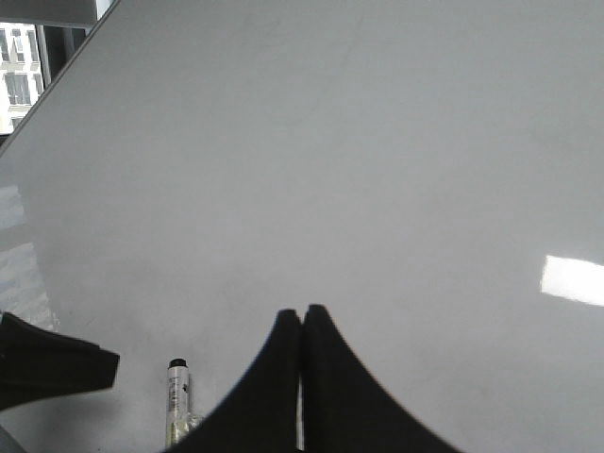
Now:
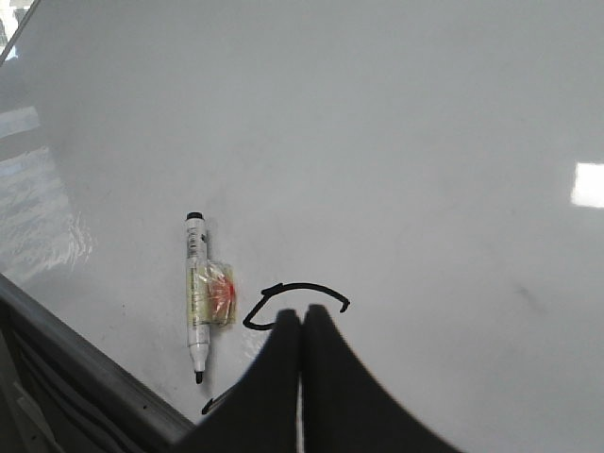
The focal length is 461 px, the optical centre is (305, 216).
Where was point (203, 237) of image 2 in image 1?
[185, 387]
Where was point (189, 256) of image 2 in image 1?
[170, 409]
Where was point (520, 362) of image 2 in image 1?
out of view
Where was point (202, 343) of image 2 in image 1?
out of view
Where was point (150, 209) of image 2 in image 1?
[133, 343]
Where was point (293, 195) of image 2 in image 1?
hidden
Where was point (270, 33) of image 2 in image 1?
[258, 176]
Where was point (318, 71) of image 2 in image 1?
[302, 220]
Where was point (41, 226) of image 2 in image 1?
hidden
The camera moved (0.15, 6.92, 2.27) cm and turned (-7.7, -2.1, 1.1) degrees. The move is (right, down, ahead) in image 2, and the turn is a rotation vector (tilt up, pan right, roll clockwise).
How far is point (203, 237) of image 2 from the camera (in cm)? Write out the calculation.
Match in image 1: (185, 387)
Lens distortion: small
Without the rotation = (185, 387) rotated by (7.7, 2.1, -1.1) degrees = (210, 320)
Parallax in y = 320 - 237 = 83 px
Pixels from centre = 320 - 216 = 104 px
Depth = (focal length * move down - pixels from centre * move ahead) / parallax = (461 * 6.92 - 104 * 2.27) / 83 = (3190.12 - 236.08) / 83 = 2954.04 / 83 = 35.6 cm
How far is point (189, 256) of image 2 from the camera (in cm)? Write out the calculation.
Match in image 1: (170, 409)
Lens distortion: small
Without the rotation = (170, 409) rotated by (7.7, 2.1, -1.1) degrees = (197, 340)
Parallax in y = 340 - 256 = 84 px
Pixels from centre = 340 - 216 = 124 px
Depth = (focal length * move down - pixels from centre * move ahead) / parallax = (461 * 6.92 - 124 * 2.27) / 84 = (3190.12 - 281.48) / 84 = 2908.64 / 84 = 34.6 cm
